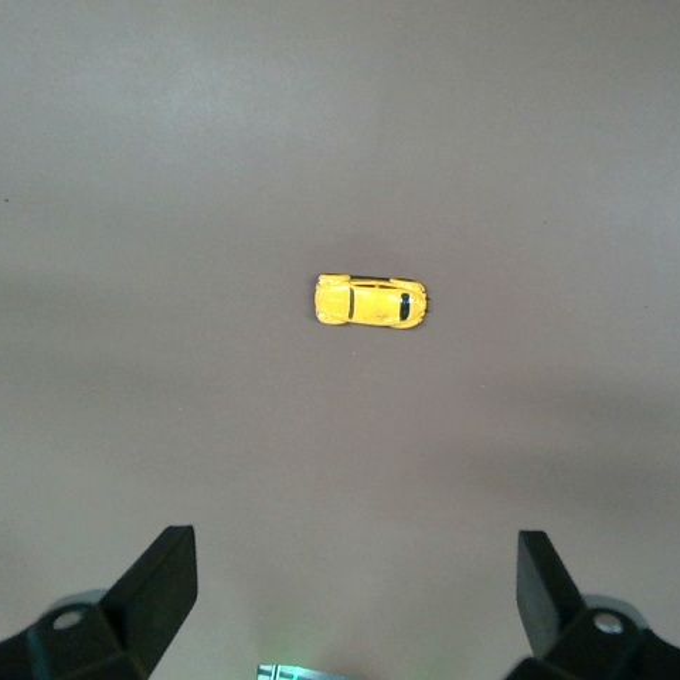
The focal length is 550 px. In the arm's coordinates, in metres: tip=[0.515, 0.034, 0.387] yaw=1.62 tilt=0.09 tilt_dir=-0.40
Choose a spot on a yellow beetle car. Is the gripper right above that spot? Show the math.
Yellow beetle car: at (395, 303)
Where the gripper would land: (396, 330)
Error right in the image ≈ 0.000 m
Error up in the image ≈ 0.027 m
Image right, in the arm's axes = (cos(yaw), sin(yaw)) = (cos(1.62), sin(1.62)) = (-0.049, 0.999)
Image up, in the arm's axes = (-sin(yaw), cos(yaw)) = (-0.999, -0.049)
Move = error right · image right + error up · image up = 0.000 · (-0.049, 0.999) + 0.027 · (-0.999, -0.049) = (-0.027, -0.001) m
Target = tip + move = (0.515, 0.034) + (-0.027, -0.001) = (0.488, 0.033) m
Distance to move = √((-0.027)² + (-0.001)²) = 0.027 m
Lined up (within 0.02 m)? 0.027 ≥ 0.02, so no
